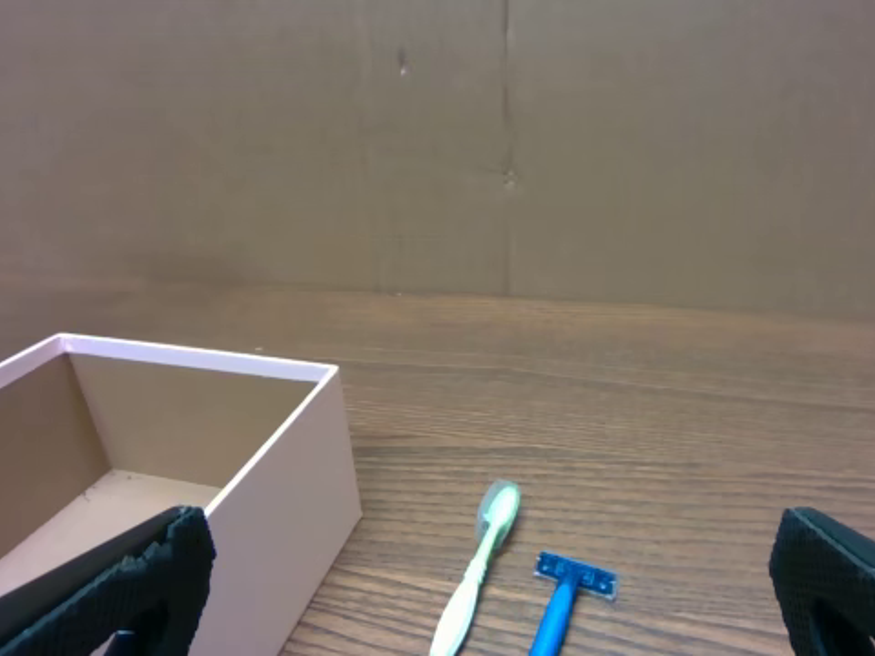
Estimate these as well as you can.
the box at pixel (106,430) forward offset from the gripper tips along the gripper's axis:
246 mm
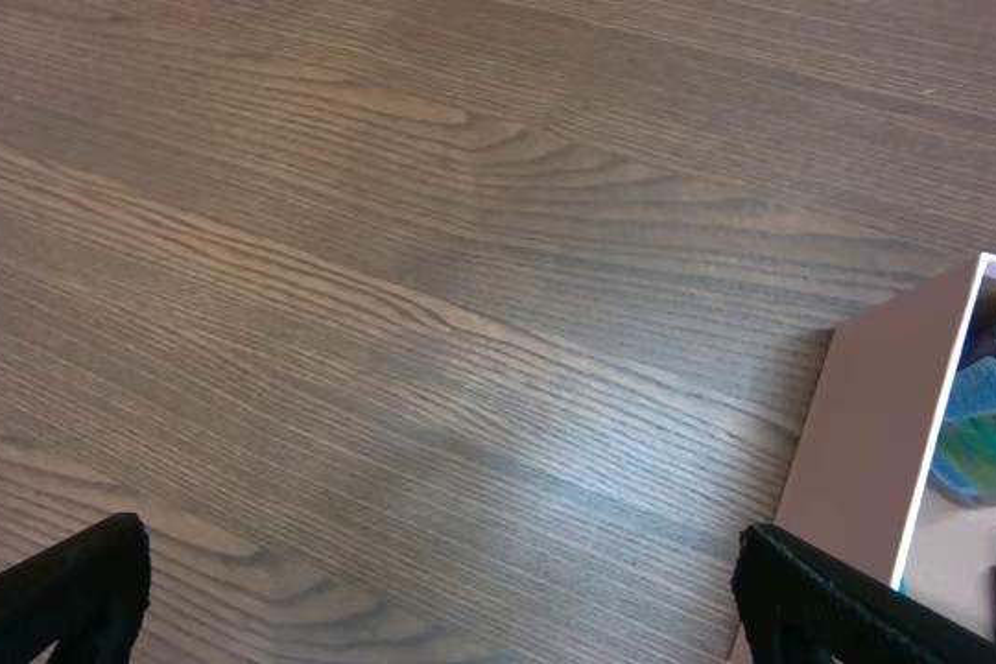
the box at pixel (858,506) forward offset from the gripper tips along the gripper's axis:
110 mm
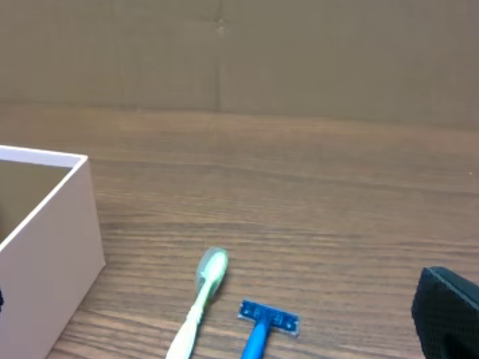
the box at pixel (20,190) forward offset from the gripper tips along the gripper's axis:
224 mm
